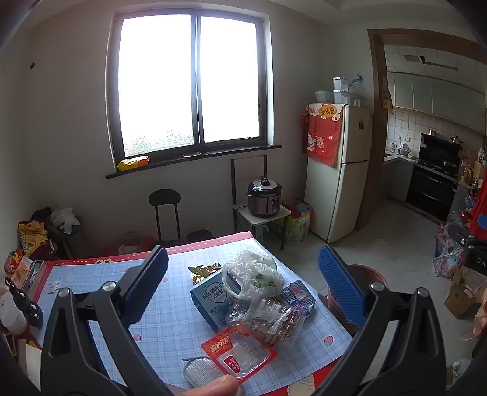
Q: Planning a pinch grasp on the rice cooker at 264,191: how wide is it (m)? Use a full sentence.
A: Side to side, the width of the rice cooker at 264,191 is about 0.26 m.
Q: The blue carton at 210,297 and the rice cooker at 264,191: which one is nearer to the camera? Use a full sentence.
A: Between the blue carton at 210,297 and the rice cooker at 264,191, the lens is nearest to the blue carton.
